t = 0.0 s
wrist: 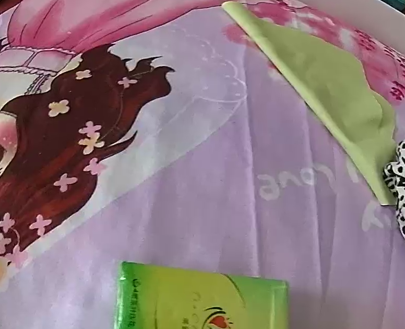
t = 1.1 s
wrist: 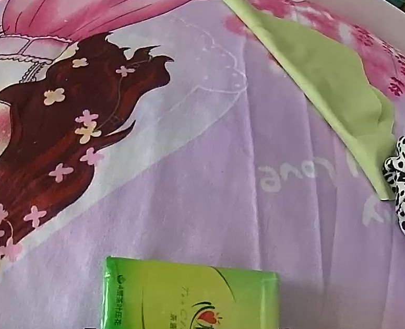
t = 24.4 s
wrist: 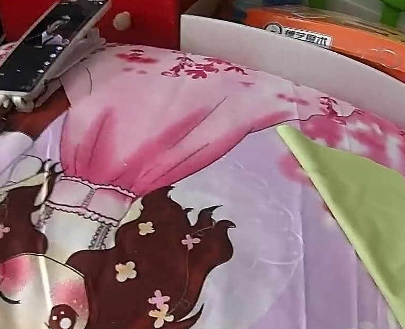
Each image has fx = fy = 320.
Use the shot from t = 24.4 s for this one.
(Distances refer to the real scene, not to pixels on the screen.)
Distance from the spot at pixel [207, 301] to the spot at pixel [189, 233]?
Estimated: 45 millimetres.
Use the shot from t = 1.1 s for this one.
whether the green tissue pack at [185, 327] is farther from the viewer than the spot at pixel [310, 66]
No
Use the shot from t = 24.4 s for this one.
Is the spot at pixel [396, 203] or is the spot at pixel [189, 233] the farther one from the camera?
The spot at pixel [396, 203] is the more distant one.
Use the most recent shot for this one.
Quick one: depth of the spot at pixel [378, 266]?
187 millimetres from the camera.
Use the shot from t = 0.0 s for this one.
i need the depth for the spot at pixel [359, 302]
It's about 138 millimetres away.
